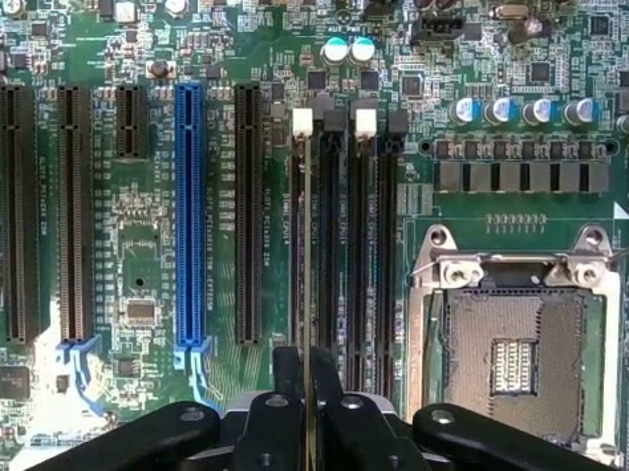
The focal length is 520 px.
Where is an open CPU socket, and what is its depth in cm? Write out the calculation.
Position in the image: (512, 342)
Edges: (410, 344), (619, 344)
Apparent size = 619 - 410 = 209 px
Physical size ~ 7.6 cm
Depth = focal length * physical size / apparent size = 520 * 7.6 / 209 = 18.9 cm
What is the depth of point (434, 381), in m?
0.188
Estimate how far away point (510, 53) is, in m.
0.184
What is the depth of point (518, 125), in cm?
18.5
